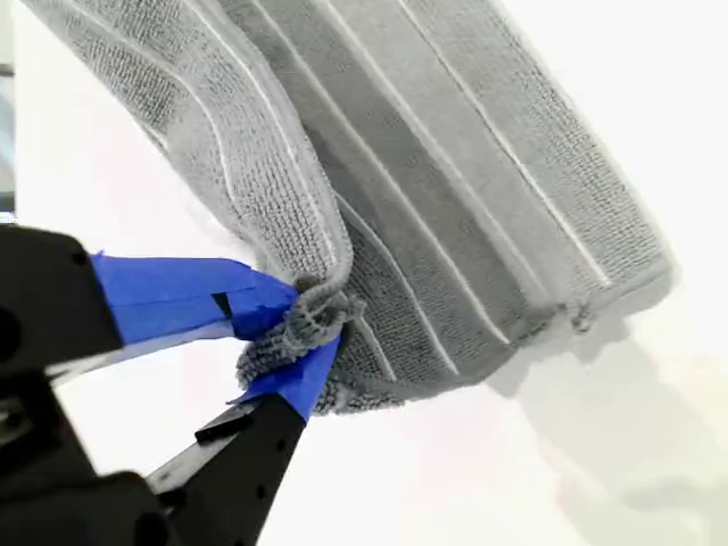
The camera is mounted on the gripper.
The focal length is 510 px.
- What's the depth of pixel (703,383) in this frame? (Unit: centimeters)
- 16.2 cm.
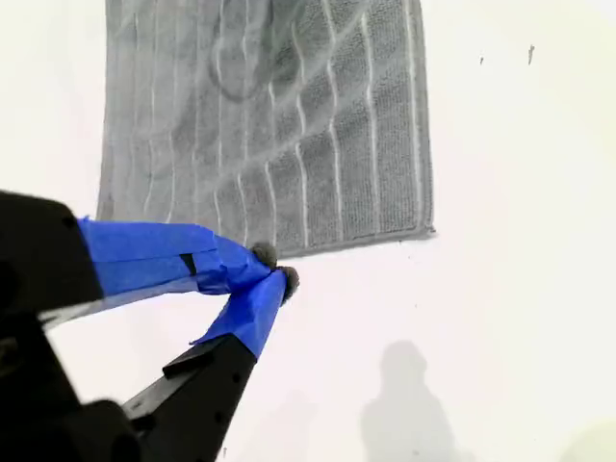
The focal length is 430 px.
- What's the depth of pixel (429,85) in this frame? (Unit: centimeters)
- 24.7 cm.
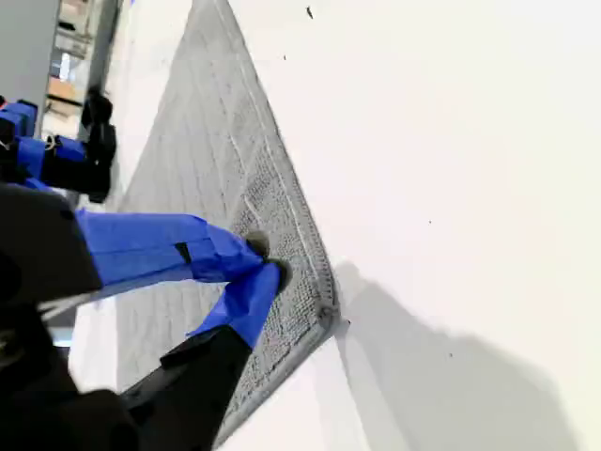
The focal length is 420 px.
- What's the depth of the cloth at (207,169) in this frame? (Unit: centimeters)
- 27.8 cm.
